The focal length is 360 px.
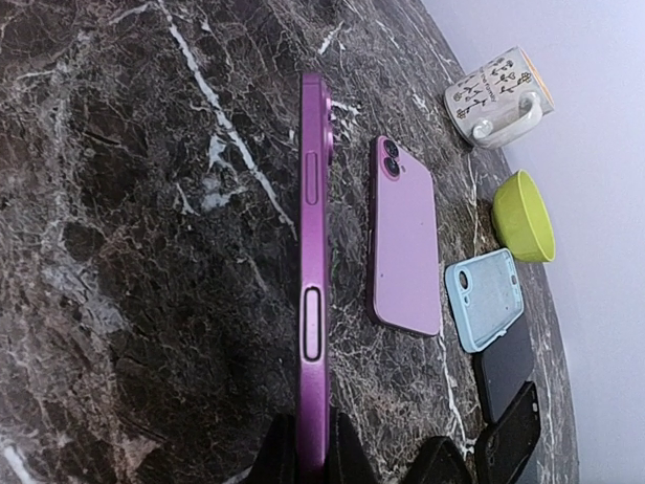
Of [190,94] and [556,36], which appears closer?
[190,94]

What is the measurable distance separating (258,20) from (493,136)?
26.0 centimetres

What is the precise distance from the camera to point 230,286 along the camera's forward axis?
158mm

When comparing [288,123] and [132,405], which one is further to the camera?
[288,123]

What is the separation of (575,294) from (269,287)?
1.827 feet

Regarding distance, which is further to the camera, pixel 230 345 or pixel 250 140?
pixel 250 140

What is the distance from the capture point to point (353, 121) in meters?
0.26

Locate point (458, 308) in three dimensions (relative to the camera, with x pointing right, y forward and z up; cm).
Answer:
(10.6, 26.4, -5.2)

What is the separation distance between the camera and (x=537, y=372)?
37.6 centimetres

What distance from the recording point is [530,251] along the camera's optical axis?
34.4 cm

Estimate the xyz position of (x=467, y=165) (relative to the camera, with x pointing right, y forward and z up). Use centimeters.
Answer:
(16.8, 38.7, 8.9)

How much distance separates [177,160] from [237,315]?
7.8 cm

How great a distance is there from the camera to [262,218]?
0.18 m

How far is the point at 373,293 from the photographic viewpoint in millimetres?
209

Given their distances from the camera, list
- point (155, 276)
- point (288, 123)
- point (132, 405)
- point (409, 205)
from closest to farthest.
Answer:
point (132, 405) < point (155, 276) < point (288, 123) < point (409, 205)

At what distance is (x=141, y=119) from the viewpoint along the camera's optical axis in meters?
0.15

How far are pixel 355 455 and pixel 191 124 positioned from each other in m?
0.17

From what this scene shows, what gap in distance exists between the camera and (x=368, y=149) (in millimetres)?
262

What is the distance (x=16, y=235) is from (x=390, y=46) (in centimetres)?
39.2

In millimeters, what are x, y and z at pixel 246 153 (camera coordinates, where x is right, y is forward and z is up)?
(-41, 187, 48)

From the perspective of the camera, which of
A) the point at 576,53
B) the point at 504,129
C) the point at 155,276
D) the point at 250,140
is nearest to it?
the point at 155,276

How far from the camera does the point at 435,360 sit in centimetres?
23.9

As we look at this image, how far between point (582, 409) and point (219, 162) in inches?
27.77
